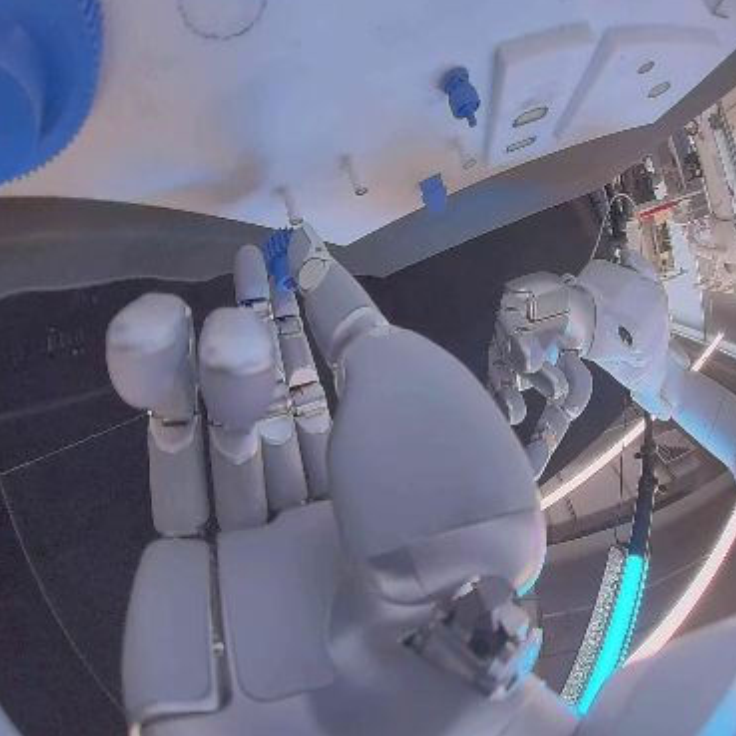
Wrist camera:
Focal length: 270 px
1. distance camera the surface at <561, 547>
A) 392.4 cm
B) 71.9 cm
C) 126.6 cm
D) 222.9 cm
D) 222.9 cm
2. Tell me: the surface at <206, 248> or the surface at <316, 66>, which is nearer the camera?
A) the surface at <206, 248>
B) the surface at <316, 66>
B) the surface at <316, 66>
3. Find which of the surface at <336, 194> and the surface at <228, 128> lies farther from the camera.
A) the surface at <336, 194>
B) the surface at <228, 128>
A) the surface at <336, 194>
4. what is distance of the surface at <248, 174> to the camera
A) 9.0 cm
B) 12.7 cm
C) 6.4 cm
B) 12.7 cm
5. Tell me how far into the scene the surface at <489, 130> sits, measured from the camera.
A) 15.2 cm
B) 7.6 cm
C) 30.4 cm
A) 15.2 cm
